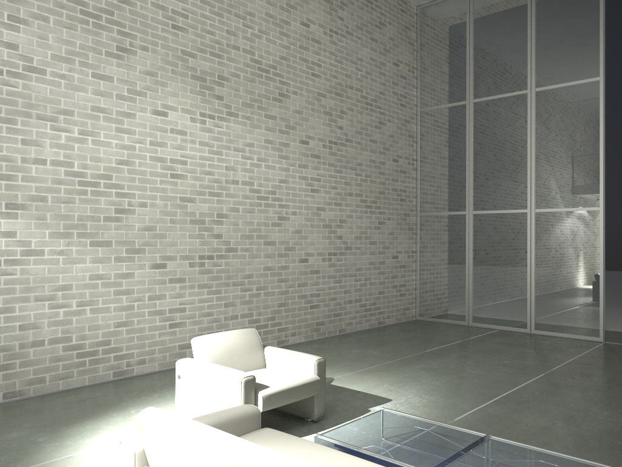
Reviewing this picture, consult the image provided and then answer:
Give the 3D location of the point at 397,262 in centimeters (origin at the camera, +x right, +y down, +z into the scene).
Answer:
(158, 54, 982)

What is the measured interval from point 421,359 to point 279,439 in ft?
14.0

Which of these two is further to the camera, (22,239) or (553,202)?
(553,202)

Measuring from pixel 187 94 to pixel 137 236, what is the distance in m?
1.82

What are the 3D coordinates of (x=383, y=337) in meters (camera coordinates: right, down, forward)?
(1.13, 1.62, 8.37)

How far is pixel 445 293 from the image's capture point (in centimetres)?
987

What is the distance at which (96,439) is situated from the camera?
4.08 metres

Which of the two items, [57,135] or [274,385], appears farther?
[57,135]

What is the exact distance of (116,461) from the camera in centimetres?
368

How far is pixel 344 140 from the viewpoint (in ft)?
28.5

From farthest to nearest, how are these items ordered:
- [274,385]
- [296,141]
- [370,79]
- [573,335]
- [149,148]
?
[370,79], [573,335], [296,141], [149,148], [274,385]

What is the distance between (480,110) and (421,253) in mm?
2782

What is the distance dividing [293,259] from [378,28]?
176 inches

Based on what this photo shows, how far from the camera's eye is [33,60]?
5.16m

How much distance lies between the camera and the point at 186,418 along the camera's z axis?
95.3 inches

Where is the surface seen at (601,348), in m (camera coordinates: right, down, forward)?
(4.13, 1.63, 7.67)

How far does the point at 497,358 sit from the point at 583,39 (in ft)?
16.9

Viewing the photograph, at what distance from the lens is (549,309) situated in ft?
28.3

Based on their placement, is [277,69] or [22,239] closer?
[22,239]

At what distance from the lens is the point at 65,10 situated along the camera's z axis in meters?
5.39

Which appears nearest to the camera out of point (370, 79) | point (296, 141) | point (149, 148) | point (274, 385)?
point (274, 385)

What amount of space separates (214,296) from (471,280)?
490 centimetres

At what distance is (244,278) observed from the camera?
711cm
